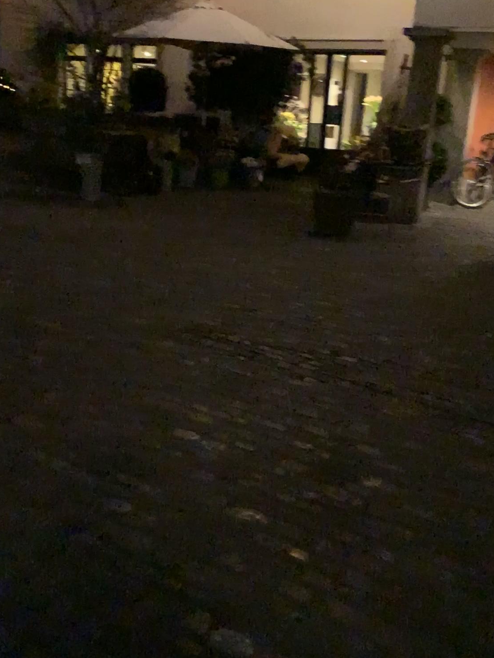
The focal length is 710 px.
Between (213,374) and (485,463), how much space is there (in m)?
1.32

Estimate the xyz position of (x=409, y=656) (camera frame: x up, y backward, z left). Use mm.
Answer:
(-817, -1781, -405)

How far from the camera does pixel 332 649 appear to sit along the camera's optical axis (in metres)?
1.79

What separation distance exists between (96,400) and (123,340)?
750mm

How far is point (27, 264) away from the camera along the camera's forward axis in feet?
16.2

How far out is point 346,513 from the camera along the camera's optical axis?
2.39 m

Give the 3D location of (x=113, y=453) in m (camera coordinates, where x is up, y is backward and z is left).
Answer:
(-0.46, -2.63, 0.49)

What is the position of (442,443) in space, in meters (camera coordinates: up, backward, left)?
(-0.49, -2.99, -0.83)

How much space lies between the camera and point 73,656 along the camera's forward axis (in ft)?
5.55

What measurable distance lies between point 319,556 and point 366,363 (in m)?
1.77

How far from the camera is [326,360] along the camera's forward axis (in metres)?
3.77

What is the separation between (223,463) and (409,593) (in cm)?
87

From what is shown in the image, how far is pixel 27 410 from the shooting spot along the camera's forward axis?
9.42 ft

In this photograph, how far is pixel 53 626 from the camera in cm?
176

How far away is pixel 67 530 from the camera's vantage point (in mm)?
2148

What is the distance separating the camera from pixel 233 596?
195 cm
